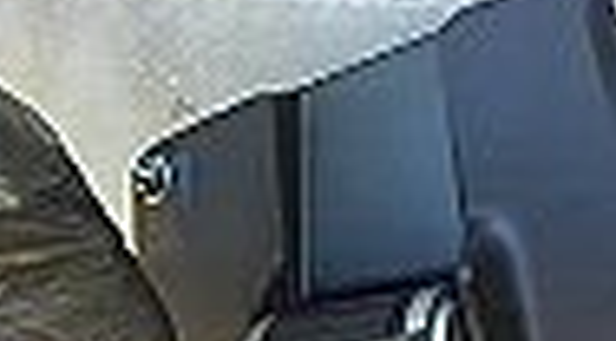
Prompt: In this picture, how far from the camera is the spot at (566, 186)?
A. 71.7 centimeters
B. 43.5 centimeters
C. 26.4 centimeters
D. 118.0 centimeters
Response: B

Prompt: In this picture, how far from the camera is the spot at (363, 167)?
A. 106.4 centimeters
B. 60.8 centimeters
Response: B

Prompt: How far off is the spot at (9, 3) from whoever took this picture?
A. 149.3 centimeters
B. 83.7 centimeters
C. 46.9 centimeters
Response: A

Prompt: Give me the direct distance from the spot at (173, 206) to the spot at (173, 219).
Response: 1.5 centimeters

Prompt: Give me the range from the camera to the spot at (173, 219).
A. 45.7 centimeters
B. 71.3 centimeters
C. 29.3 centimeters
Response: B

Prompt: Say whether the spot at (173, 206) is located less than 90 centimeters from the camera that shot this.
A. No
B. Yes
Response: B

